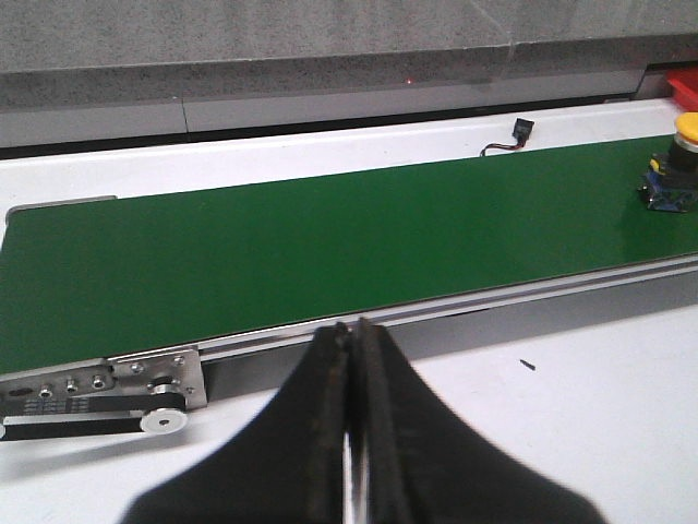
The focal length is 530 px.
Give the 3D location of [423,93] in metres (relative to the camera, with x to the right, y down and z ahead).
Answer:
(0.089, -0.174, 0.645)

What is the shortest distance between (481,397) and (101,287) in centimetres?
27.5

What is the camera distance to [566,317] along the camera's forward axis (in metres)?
0.45

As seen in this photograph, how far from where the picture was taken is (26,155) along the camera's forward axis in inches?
22.84

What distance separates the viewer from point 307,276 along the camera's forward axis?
1.225 ft

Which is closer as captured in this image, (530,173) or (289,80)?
(530,173)

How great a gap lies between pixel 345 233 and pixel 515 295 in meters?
0.13

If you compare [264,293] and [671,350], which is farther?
[671,350]

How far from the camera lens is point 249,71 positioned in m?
0.56

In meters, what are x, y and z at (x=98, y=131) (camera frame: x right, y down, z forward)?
(-0.269, -0.114, 0.578)

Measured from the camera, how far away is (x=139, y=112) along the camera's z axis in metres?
0.57

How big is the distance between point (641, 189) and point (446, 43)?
26.9 centimetres

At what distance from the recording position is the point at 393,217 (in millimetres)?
424

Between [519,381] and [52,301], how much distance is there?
1.080 feet

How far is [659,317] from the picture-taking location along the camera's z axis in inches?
17.84

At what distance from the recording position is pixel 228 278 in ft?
1.21

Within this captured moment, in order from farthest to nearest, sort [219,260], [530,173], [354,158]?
1. [354,158]
2. [530,173]
3. [219,260]

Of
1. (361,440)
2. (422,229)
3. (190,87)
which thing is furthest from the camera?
(190,87)

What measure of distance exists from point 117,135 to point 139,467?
1.231 ft

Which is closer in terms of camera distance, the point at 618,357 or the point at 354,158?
the point at 618,357

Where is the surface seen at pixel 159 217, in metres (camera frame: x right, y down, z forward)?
(-0.145, -0.015, 0.410)

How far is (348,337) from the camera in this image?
0.11 metres
